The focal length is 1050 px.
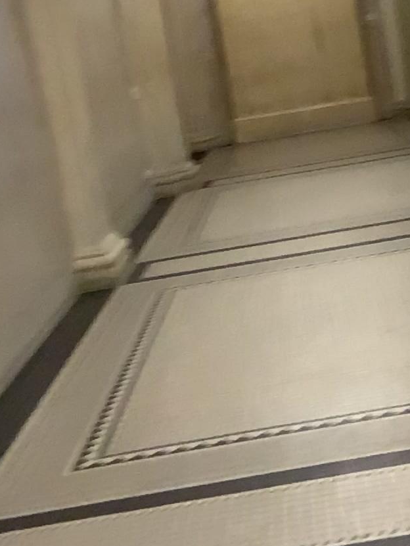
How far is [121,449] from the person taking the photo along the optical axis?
4.16 m

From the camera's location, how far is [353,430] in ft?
12.8

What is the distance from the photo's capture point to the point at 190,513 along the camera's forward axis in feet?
11.4

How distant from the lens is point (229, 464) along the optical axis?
3822mm
